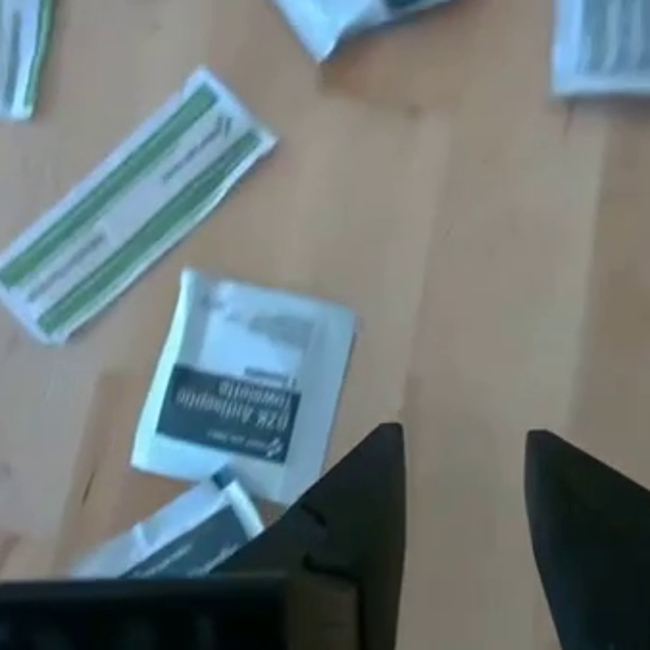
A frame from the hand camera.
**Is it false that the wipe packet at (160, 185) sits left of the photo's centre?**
No.

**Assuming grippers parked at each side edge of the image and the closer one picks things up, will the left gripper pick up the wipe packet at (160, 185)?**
Yes.

